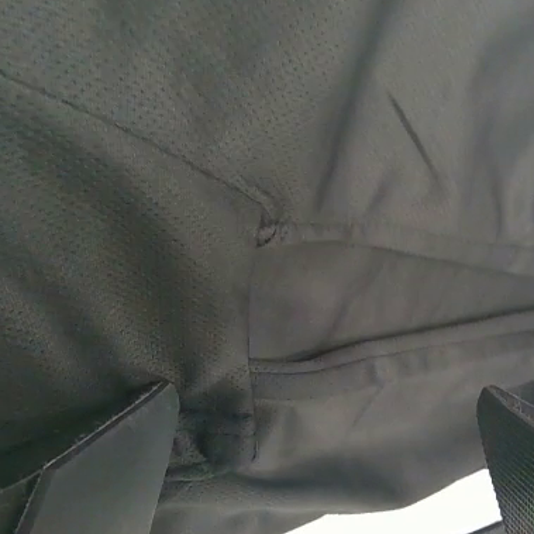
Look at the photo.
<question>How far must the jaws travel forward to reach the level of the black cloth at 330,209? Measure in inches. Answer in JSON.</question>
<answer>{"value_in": 1.5}</answer>
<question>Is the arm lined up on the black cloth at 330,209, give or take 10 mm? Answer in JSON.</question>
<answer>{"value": false}</answer>
